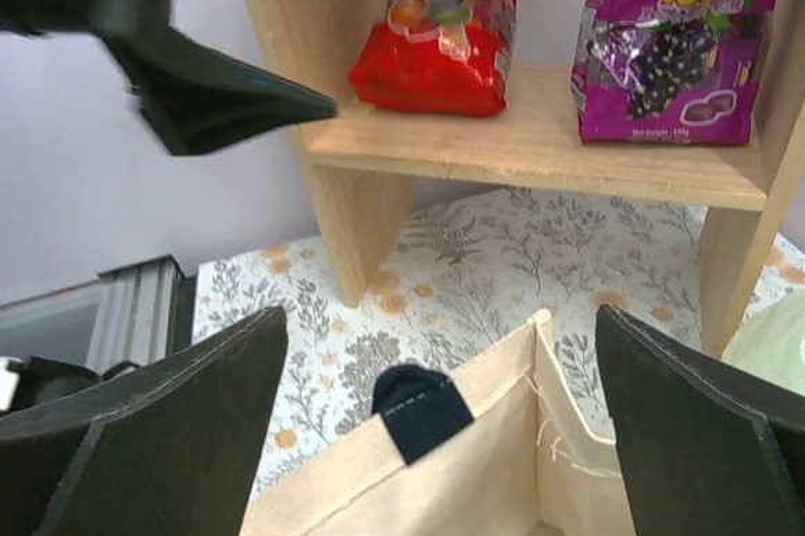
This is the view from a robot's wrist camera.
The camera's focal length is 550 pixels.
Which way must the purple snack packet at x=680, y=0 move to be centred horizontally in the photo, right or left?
left
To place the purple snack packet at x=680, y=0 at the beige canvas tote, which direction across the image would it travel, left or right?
left
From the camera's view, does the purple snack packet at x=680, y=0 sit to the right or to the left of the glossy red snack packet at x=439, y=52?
right
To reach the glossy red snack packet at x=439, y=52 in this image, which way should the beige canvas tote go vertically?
up
